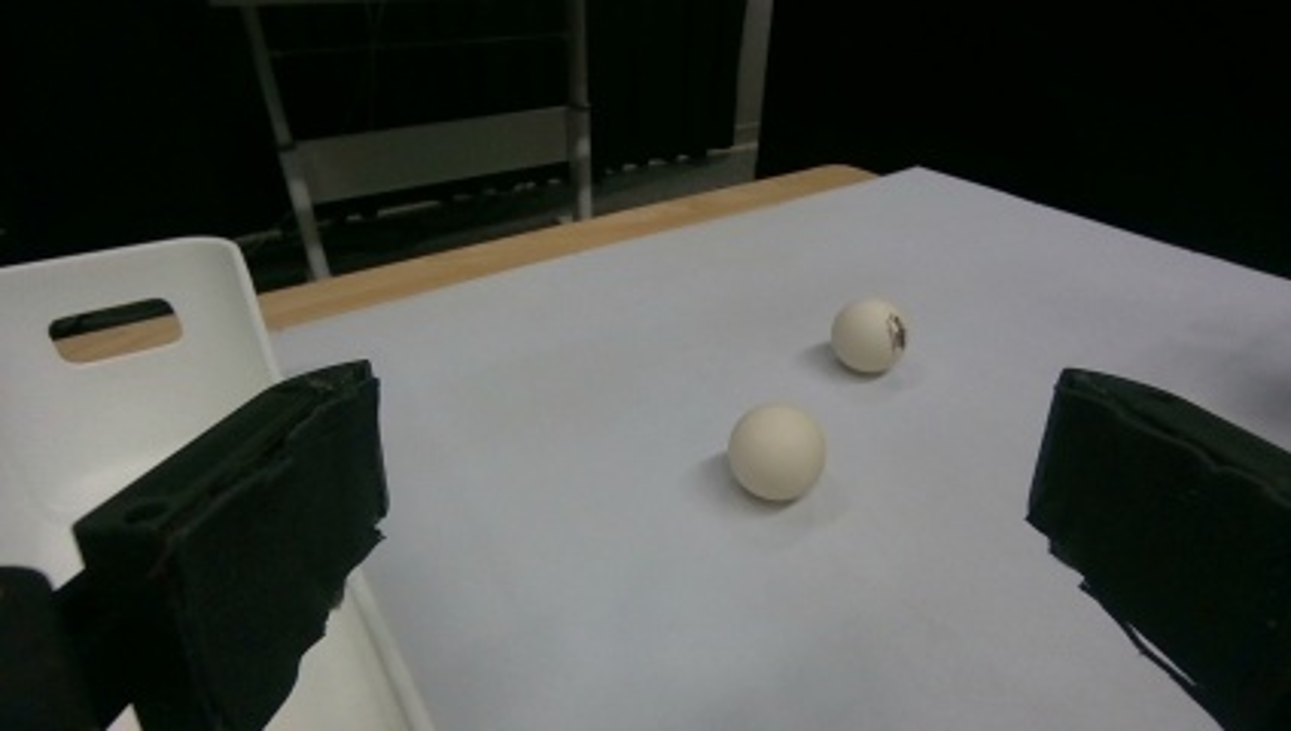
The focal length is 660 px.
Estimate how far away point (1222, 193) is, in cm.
62.5
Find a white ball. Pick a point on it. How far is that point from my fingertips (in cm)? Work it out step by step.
Where the fingertips would meet: at (701, 409), depth ≈ 11.4 cm
White ball: at (777, 437), depth ≈ 26.2 cm
Forward = object depth - fingertip depth = 26.2 - 11.4 = 14.8 cm
Right of the fingertips ≈ 4.3 cm
Down from the fingertips ≈ 2.1 cm
Total distance = sqrt(forward^2 + right^2 + down^2) = sqrt(14.8^2 + 4.3^2 + 2.1^2) = 15.6 cm
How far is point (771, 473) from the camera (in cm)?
26.0
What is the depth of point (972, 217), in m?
0.562
